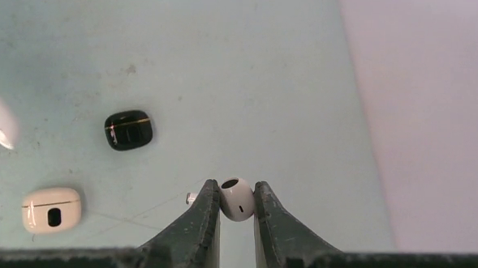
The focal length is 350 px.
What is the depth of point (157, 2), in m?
0.453
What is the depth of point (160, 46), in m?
0.450
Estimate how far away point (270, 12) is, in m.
0.569
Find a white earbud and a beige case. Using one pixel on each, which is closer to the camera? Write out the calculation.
White earbud: at (237, 199), depth ≈ 14.0 cm
Beige case: at (50, 202), depth ≈ 34.5 cm
Depths: 14.0 < 34.5
Closer: white earbud
